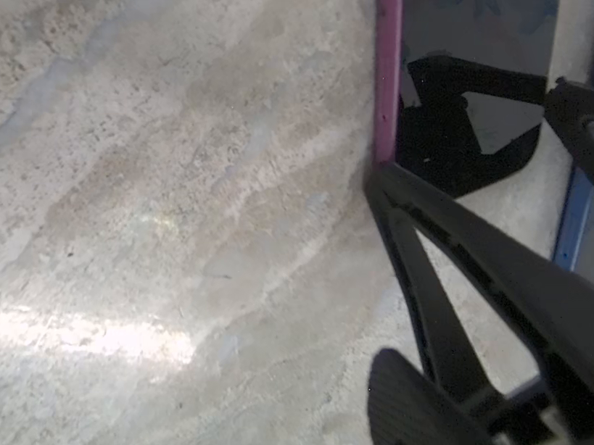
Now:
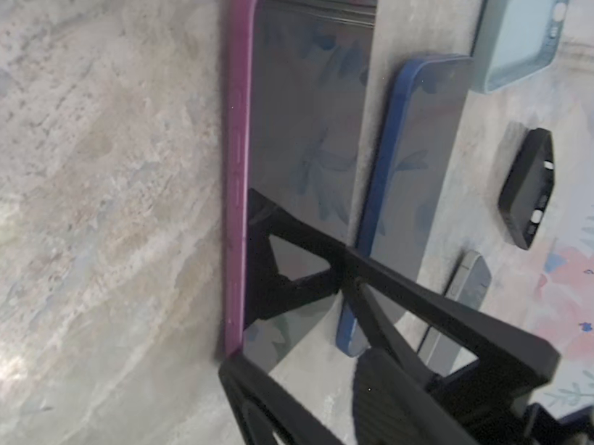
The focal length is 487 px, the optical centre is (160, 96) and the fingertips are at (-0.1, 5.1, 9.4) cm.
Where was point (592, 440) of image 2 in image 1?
out of view
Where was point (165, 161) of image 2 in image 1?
[336, 52]
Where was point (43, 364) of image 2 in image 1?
[222, 232]
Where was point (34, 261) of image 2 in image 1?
[215, 129]
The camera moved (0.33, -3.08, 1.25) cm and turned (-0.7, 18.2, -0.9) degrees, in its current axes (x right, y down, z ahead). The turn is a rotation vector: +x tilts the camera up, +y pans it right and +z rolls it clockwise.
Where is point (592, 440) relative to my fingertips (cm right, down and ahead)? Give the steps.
Match in image 1: out of view, so can't triangulate
Depth by eye ≈ 15.8 cm
Right of the camera ≈ 14.1 cm
Down from the camera ≈ 10.4 cm
Offset = (right, down, depth) - fingertips = (14.1, 10.4, 15.8) - (-0.1, 5.1, 9.4) = (14.2, 5.3, 6.4) cm
Would closing now pinch that exact spot? no
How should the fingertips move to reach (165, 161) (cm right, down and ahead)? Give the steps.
Match in image 1: (336, 52)
Lens distortion: small
Corrected for the turn = (336, 52) rotated by (0.7, -18.2, 0.9) degrees = (175, 50)
Disparity in y = 50 - 161 = -111 px
Pixels from centre = 50 - 96 = -46 px
Depth = (focal length × move down - pixels from centre × move ahead) / disparity = (487 × (-3.08) - (-46) × 1.25) / (-111) = (-1499.96 - (-57.5)) / (-111) = -1442.46 / (-111) = 13.0 cm
Right of the camera = (x - centre x) × depth / focal length = (165 - 160) × 13.0 / 487 = 0.1 cm
Down from the camera = (y - centre y) × depth / focal length = (161 - 96) × 13.0 / 487 = 1.7 cm
Offset = (right, down, depth) - fingertips = (0.1, 1.7, 13.0) - (-0.1, 5.1, 9.4) = (0.2, -3.4, 3.6) cm
Would closing now pinch that exact spot? no
